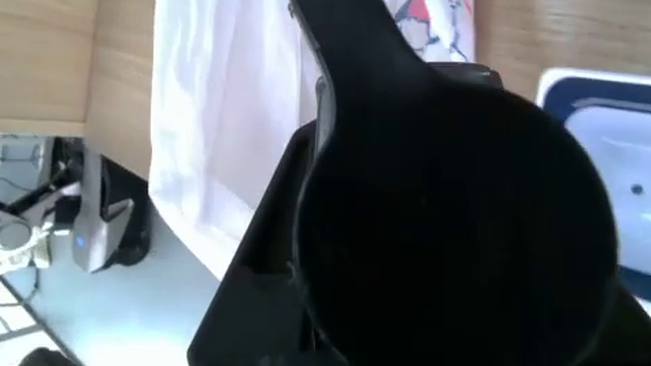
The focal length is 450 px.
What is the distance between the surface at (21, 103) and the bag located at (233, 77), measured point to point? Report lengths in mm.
384 millimeters

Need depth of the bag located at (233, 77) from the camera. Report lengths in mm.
340 millimeters

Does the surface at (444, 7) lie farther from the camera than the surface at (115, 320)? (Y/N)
N

